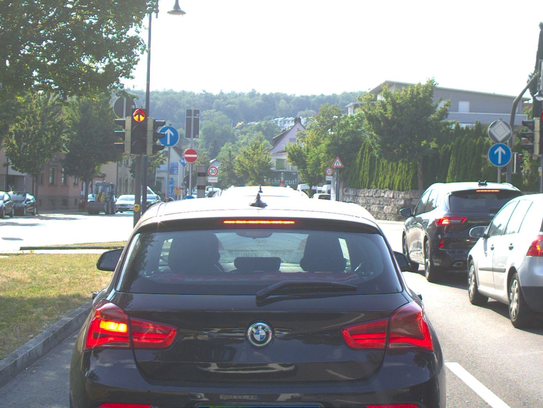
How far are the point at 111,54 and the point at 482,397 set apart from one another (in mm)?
9432

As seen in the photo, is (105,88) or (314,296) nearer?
(314,296)

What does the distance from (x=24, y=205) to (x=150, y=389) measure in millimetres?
65217

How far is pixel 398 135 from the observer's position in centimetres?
6156

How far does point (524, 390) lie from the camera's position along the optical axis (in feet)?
28.9

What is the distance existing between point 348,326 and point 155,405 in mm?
875

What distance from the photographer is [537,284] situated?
12146mm

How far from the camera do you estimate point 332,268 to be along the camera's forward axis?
5.42 metres

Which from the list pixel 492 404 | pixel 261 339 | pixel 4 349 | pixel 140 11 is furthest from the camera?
pixel 140 11

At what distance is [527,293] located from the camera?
12.5 metres

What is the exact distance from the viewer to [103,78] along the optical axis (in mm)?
16919

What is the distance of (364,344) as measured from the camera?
497 centimetres

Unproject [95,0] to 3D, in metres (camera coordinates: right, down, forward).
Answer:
(-2.48, -2.85, 16.40)

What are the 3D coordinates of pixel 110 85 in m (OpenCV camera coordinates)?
(-2.33, -1.70, 16.83)

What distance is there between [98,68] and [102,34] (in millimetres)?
1451

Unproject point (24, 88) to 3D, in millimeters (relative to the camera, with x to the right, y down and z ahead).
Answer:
(-3430, -1586, 16136)

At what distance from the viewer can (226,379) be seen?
15.9 feet

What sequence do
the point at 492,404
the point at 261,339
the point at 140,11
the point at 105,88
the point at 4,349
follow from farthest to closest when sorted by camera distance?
the point at 105,88 → the point at 140,11 → the point at 4,349 → the point at 492,404 → the point at 261,339

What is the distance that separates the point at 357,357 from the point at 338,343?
13 cm

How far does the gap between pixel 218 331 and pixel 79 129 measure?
74.1m

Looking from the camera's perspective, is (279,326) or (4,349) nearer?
(279,326)

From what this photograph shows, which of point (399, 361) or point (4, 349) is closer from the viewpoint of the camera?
point (399, 361)

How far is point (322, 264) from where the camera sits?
581 centimetres
